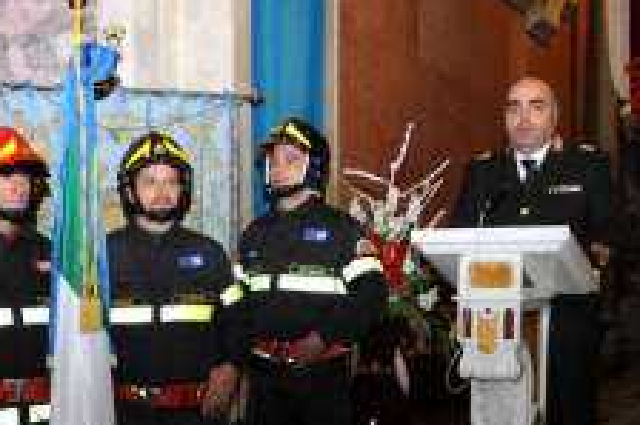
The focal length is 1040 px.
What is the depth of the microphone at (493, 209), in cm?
452.3
